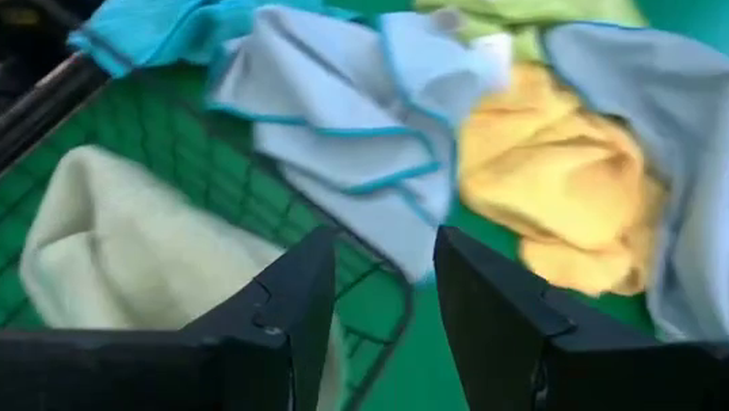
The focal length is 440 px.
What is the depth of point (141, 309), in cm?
24.7
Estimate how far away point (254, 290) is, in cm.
7.1
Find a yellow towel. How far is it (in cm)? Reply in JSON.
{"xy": [556, 181], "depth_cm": 36.0}
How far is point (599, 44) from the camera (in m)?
0.392
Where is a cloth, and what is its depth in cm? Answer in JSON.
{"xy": [134, 262], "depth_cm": 24.6}
